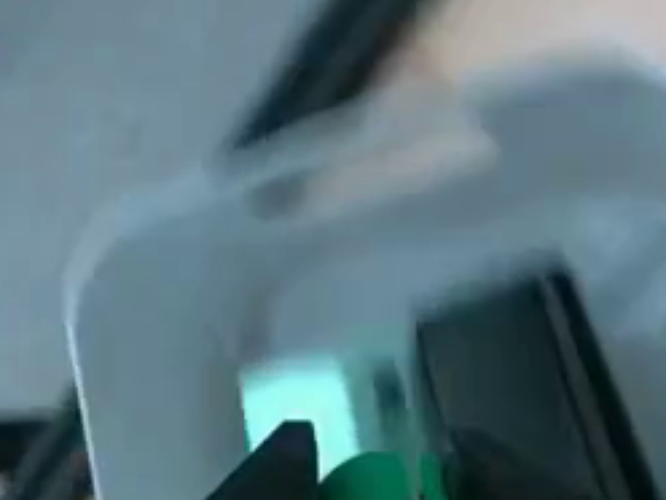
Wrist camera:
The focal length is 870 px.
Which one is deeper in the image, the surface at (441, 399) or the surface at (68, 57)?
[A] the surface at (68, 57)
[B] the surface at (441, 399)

A

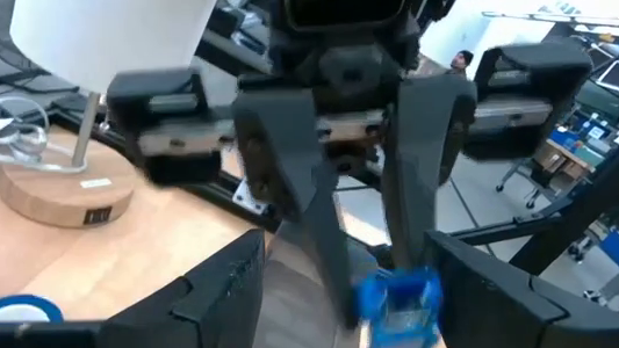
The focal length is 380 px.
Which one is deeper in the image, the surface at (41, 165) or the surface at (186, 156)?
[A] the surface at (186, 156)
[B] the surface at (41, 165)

B

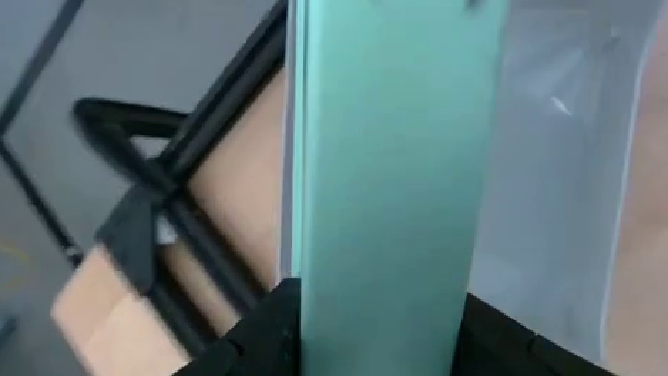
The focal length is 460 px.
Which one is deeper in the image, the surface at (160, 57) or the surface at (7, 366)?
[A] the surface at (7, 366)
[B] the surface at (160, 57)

A

